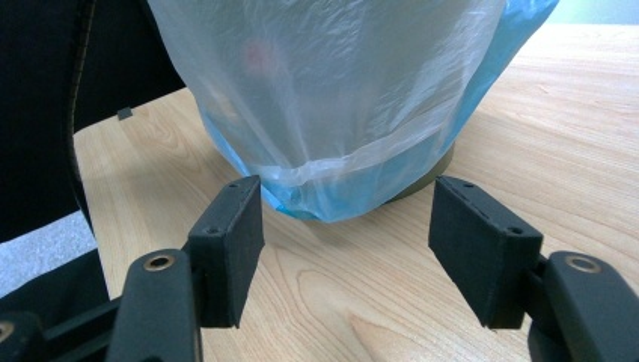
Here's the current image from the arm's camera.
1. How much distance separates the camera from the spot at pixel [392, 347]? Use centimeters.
14.8 cm.
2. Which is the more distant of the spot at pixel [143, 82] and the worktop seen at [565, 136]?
The spot at pixel [143, 82], I'd say.
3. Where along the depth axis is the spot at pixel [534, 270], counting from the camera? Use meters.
The spot at pixel [534, 270] sits about 0.071 m away.
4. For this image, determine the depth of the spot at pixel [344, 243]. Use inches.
It's about 8.1 in away.
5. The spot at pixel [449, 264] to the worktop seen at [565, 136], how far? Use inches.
roughly 8.6 in
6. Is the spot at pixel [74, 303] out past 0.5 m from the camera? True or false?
False.
